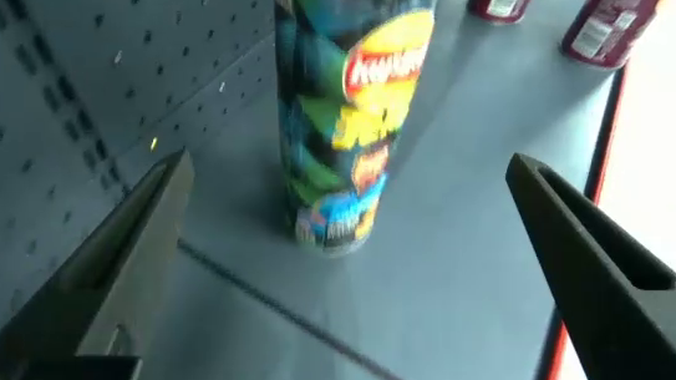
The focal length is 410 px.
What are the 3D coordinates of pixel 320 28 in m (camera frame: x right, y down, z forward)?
(-0.007, -0.061, 0.153)

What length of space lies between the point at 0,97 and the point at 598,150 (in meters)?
0.43

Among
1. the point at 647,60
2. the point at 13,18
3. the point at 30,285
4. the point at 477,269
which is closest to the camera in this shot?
the point at 13,18

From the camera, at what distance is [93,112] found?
9.30 inches

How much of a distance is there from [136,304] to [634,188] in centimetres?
39.7

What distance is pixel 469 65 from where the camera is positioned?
1.423ft

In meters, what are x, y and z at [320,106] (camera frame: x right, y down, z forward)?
(-0.008, -0.037, 0.184)

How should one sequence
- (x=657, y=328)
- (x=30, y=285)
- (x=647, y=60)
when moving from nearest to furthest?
1. (x=657, y=328)
2. (x=30, y=285)
3. (x=647, y=60)

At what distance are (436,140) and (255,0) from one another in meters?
0.19

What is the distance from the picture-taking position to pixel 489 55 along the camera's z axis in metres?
0.45

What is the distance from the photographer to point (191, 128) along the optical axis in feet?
1.05

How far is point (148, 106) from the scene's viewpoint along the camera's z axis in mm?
272

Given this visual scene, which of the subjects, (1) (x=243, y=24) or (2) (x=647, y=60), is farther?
(2) (x=647, y=60)

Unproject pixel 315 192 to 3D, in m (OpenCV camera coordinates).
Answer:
(-0.013, 0.002, 0.236)

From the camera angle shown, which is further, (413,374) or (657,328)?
(413,374)

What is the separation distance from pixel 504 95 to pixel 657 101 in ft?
0.53

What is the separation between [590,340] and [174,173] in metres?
0.11

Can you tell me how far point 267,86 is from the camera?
397mm

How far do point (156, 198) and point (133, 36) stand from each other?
0.19m

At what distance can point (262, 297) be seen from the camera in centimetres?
26.9

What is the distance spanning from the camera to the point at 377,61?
0.16 m

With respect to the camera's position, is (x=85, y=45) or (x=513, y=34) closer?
(x=85, y=45)

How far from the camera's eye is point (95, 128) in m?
0.24
